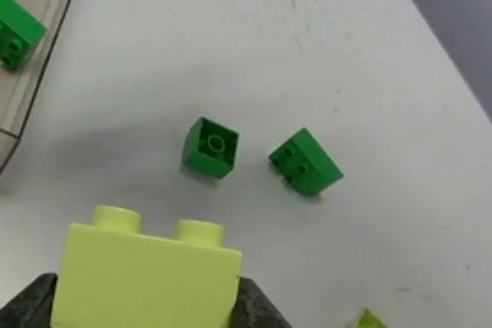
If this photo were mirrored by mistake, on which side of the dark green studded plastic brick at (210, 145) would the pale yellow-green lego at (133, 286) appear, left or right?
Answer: right
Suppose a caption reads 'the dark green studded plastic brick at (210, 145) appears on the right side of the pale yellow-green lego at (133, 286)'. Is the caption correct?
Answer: yes
